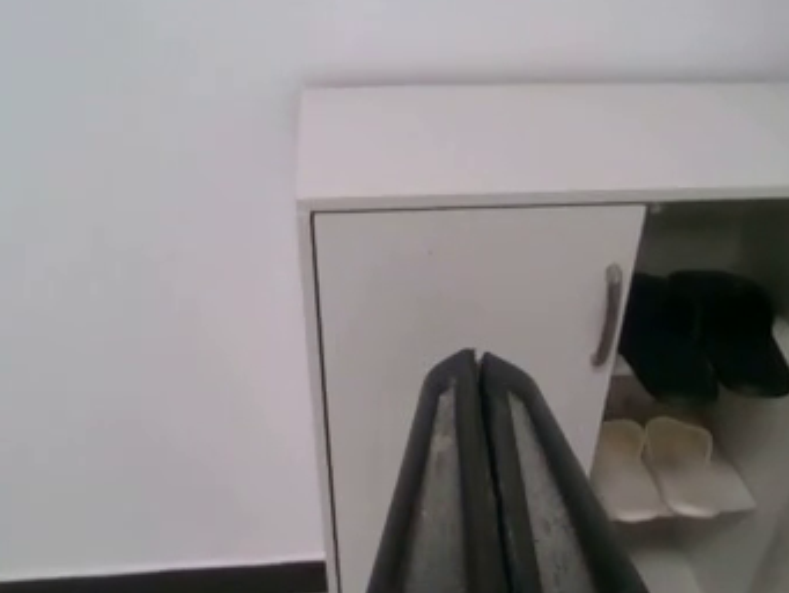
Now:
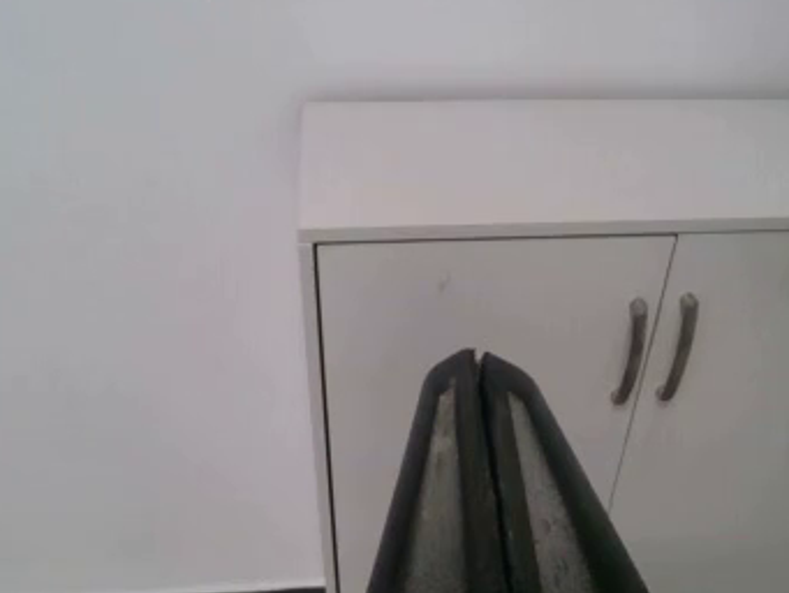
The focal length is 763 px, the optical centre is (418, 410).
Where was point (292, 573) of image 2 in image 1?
[292, 547]
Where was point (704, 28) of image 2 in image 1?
[682, 15]
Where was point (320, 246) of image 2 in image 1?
[317, 215]
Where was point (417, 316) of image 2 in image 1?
[409, 282]
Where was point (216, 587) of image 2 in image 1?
[221, 560]
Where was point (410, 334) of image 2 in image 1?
[403, 300]
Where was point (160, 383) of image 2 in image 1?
[167, 360]
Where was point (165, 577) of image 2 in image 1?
[172, 551]
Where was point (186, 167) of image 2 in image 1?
[191, 151]
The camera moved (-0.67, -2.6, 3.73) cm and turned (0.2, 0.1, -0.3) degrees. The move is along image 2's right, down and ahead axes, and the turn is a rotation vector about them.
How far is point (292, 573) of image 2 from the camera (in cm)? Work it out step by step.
Match in image 1: (292, 547)
Lens distortion: small
With the camera's turn undone = (292, 547) rotated by (-0.2, -0.1, 0.3) degrees = (290, 549)
Shift in y = 549 - 573 = -24 px
Pixels from centre = 549 - 410 = 139 px
Depth = (focal length × move down - pixels from centre × move ahead) / shift = (763 × (-2.6) - 139 × 3.73) / (-24) = (-1983.8 - 518.47) / (-24) = -2502.27 / (-24) = 104.3 cm
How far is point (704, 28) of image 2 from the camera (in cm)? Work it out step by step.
Match in image 1: (682, 15)
Lens distortion: small
With the camera's turn undone = (682, 15) rotated by (-0.2, -0.1, 0.3) degrees = (682, 20)
Shift in x = 682 - 704 = -22 px
Pixels from centre = 682 - 418 = 264 px
Depth = (focal length × move right - pixels from centre × move ahead) / shift = (763 × (-0.67) - 264 × 3.73) / (-22) = (-511.21 - 984.72) / (-22) = -1495.93 / (-22) = 68.0 cm
